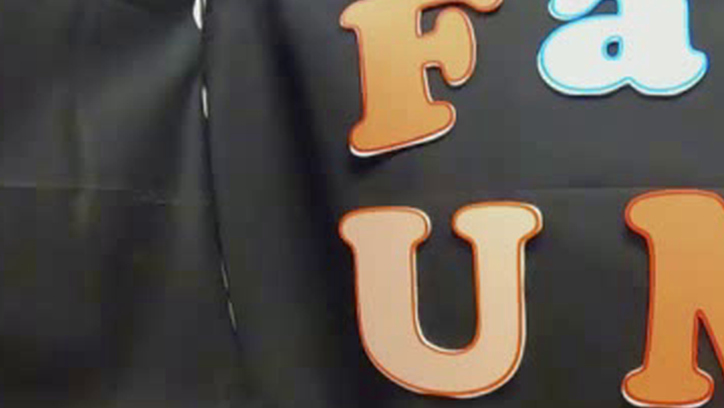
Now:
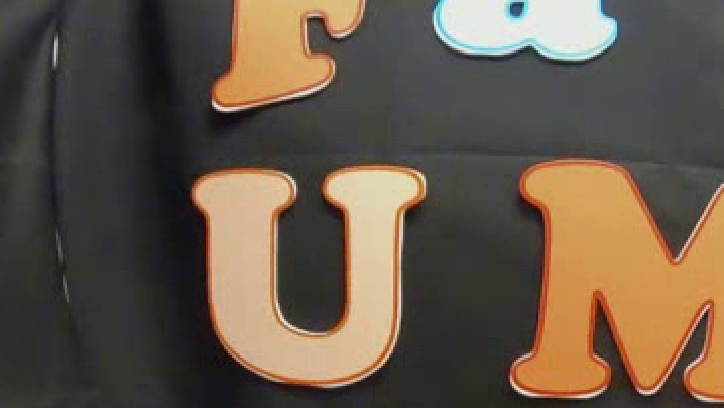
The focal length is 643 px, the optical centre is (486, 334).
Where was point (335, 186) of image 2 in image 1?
[463, 221]
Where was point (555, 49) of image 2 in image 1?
[650, 85]
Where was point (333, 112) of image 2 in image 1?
[457, 153]
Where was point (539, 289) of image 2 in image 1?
[646, 310]
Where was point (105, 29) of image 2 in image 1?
[247, 80]
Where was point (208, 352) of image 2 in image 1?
[358, 368]
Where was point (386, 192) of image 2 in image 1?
[507, 226]
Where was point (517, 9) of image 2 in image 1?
[613, 48]
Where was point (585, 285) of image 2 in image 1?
[688, 305]
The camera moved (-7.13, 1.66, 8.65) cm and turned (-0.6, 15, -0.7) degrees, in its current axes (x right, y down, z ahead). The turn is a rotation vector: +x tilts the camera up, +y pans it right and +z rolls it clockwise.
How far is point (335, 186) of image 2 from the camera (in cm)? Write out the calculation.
In image 1: (463, 221)
Lens distortion: too large to triangulate
Depth ≈ 79.2 cm
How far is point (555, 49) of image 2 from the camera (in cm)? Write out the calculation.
In image 1: (650, 85)
Lens distortion: too large to triangulate
Depth ≈ 74.8 cm
